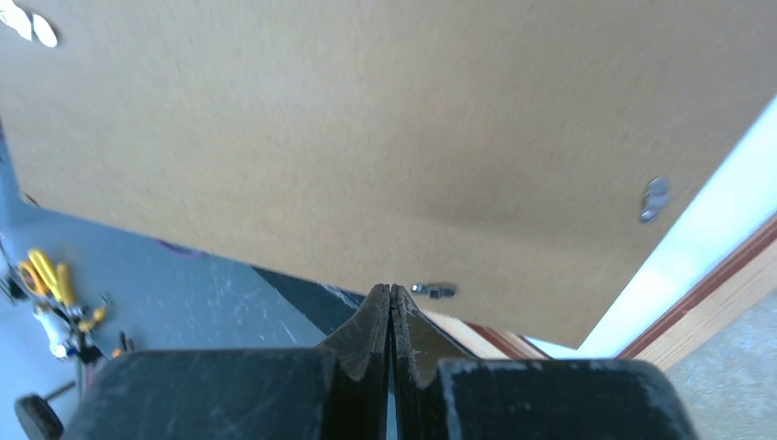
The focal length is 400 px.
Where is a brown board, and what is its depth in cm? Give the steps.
Pixel: (360, 144)
Endpoints: (16, 172), (711, 172)
Apparent size = 711 - 16 = 695 px
Physical size ≈ 31.8 cm
Distance from the camera = focal length * physical size / apparent size = 400 * 31.8 / 695 = 18.3 cm
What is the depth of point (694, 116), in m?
0.156
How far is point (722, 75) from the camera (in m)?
0.149
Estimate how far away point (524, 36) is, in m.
0.146
